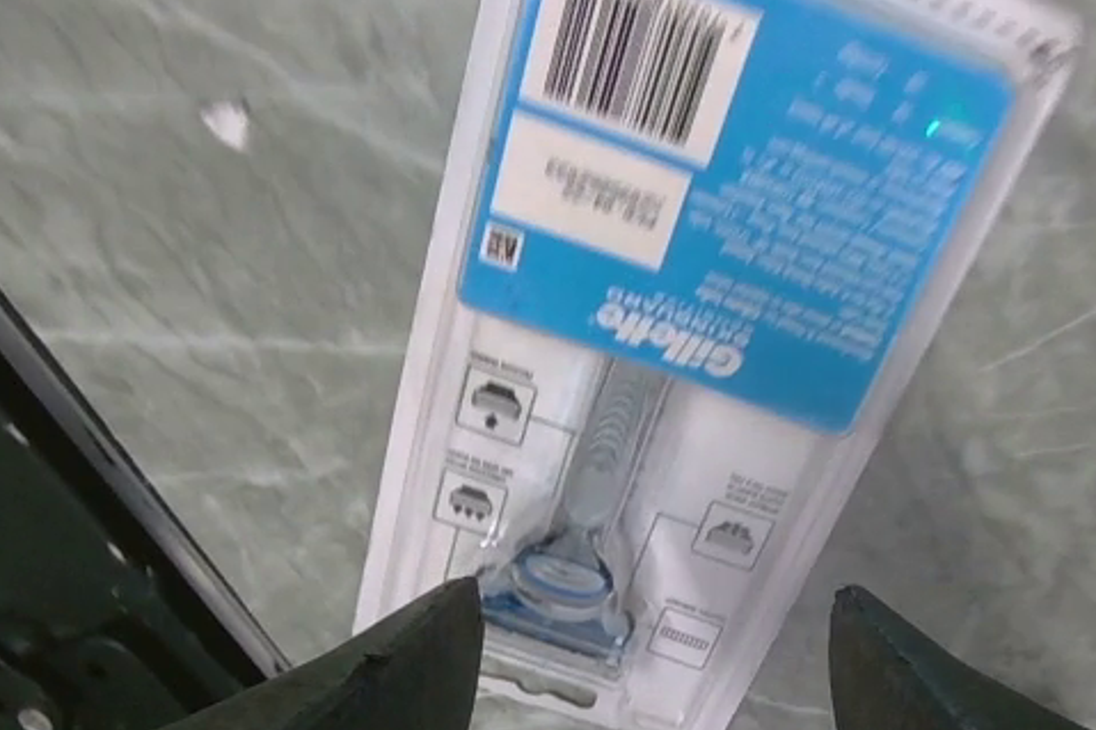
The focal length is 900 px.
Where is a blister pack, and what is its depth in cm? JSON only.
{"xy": [733, 168], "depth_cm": 15.4}
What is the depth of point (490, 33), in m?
0.17
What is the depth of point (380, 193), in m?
0.18
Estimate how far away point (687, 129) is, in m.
0.15
